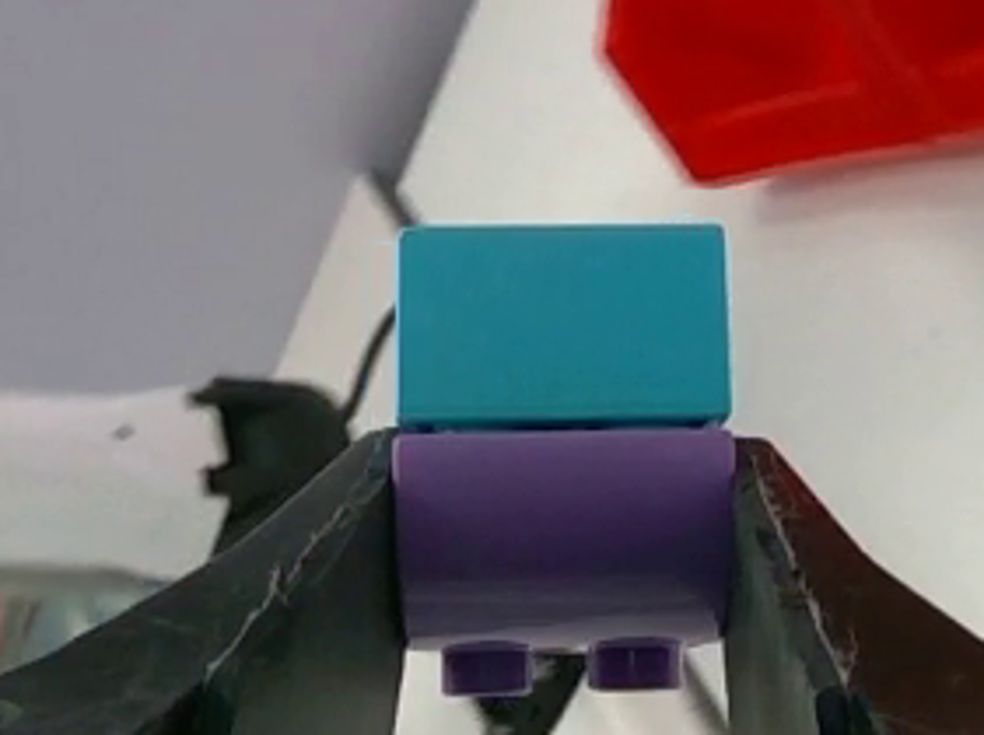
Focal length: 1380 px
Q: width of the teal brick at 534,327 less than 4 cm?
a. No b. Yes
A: b.
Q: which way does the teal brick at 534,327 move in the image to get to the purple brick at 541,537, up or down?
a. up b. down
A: b.
